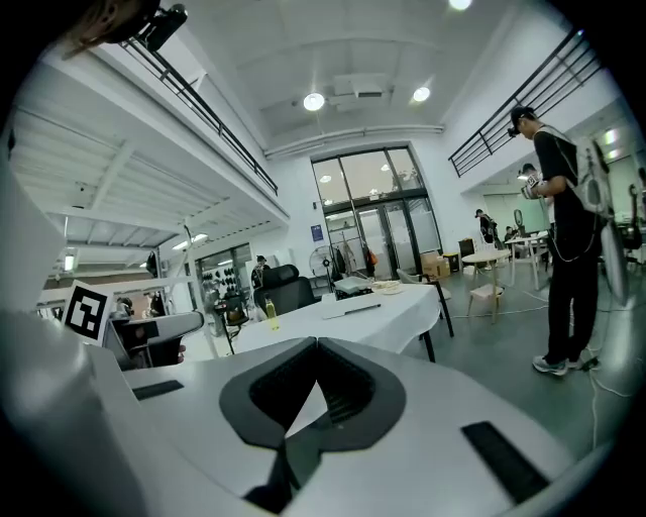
> checking depth order, the table at (348, 321) or point (425, 262) nearer the camera?
The table at (348, 321) is nearer.
> I'd like the distance from the camera to point (385, 345). Measure in m. No need to be exact.
About 0.5 meters from the camera.
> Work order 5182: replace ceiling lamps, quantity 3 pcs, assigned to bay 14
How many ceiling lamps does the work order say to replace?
3 pcs
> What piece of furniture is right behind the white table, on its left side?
A black office chair
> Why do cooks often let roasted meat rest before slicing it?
Resting helps the meat hold on to its juices when it is cut.
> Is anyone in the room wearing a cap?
Yes, the person standing on the right has a dark cap on.
> Next: point (444, 266) or point (454, 201), which is closer to the camera?
Point (444, 266) is nearer the lens.
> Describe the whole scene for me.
This is a fisheye view of a tall, bright workspace with white walls, a grey-green floor and railings along the upper level. A table with a white top stands in the middle in front of a large dark-framed window and doors, and a person dressed in black stands on the right. More people, chairs and tables are in the background, and dark gripper jaws are in the foreground.
